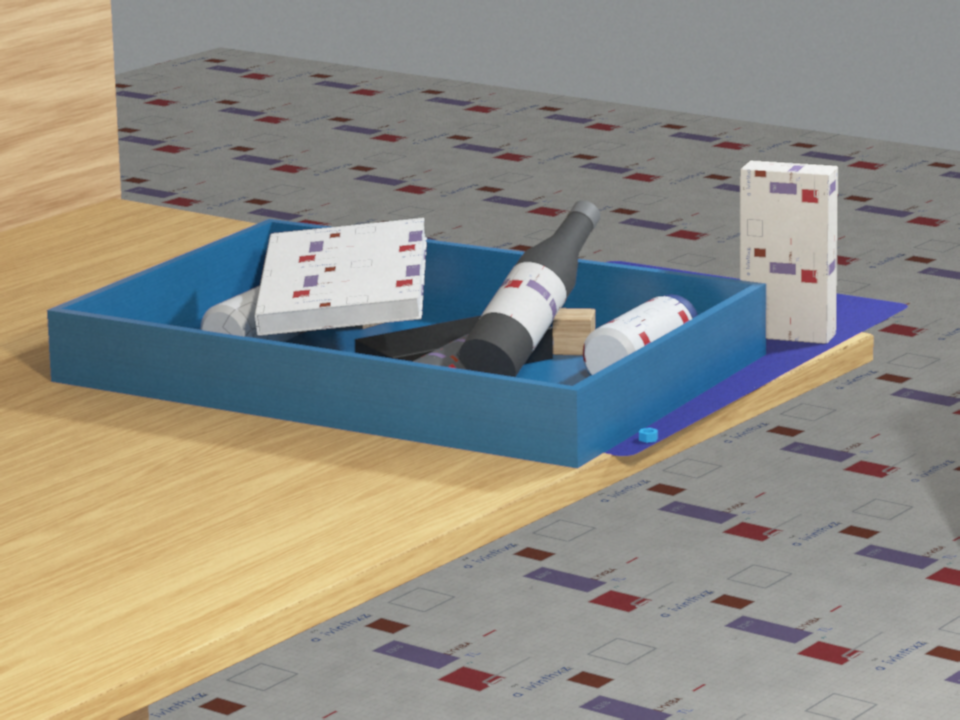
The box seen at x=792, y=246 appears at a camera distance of 3.4 metres.
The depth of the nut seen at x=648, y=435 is 3.1 metres.
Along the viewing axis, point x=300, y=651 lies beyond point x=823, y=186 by 1.8 metres.
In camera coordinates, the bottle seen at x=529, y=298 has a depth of 3.2 metres.
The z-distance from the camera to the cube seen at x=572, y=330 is 3.4 metres.
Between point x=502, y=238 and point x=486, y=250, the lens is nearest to point x=486, y=250.
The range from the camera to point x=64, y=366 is 3.3 metres.
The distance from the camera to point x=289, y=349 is 3.2 metres.
